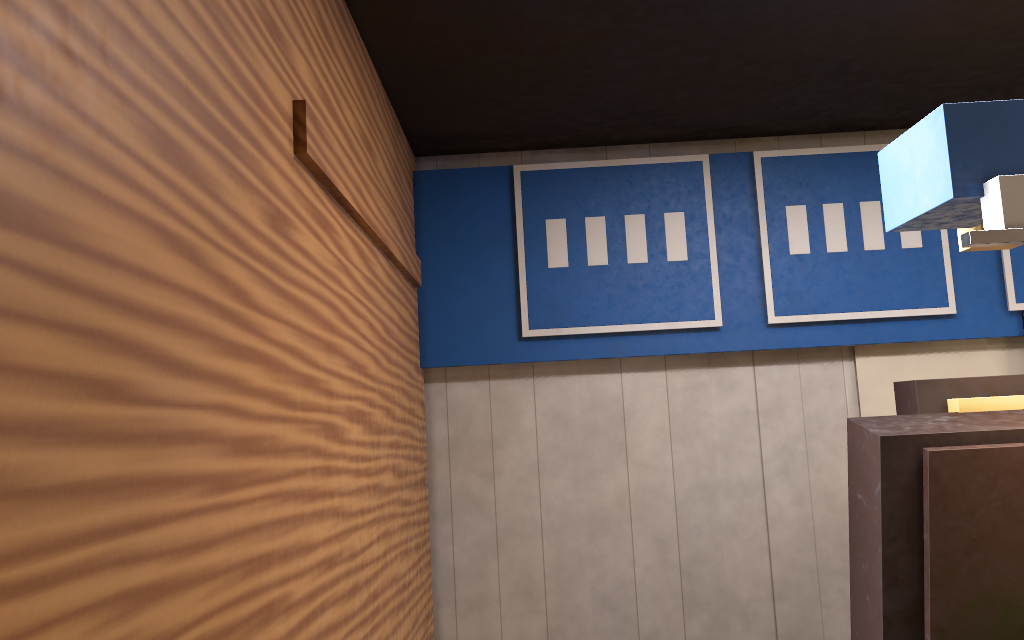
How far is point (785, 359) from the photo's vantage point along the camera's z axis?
3793 millimetres

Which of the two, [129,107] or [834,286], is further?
[834,286]

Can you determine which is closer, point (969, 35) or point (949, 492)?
point (949, 492)

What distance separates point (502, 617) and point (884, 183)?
2.454 meters

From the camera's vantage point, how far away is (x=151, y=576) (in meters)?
1.034

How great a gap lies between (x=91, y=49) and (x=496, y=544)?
3093 millimetres

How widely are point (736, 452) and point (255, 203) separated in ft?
9.156

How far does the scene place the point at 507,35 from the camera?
273.4 centimetres

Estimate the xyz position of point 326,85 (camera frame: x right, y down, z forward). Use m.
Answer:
(-0.477, -0.603, 2.153)

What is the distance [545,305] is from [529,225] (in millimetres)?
367

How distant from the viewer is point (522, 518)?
374.0 cm

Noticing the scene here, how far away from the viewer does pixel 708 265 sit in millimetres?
3704

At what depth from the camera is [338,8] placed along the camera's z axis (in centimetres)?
235.8

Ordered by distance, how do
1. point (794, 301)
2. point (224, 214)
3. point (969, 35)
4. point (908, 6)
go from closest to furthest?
point (224, 214) → point (908, 6) → point (969, 35) → point (794, 301)

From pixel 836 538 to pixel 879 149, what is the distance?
1742 mm

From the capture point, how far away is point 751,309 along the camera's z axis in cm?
371.2

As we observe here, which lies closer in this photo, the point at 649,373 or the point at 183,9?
the point at 183,9

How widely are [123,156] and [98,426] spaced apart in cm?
33.1

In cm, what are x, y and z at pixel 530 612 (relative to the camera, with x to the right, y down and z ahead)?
(8.2, 128.9, 369.3)

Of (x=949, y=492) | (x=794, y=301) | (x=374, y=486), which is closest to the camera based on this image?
(x=949, y=492)

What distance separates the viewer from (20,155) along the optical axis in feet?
2.652

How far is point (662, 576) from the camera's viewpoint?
3.698 m

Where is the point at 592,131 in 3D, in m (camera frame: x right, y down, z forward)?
(0.357, -0.835, 3.712)
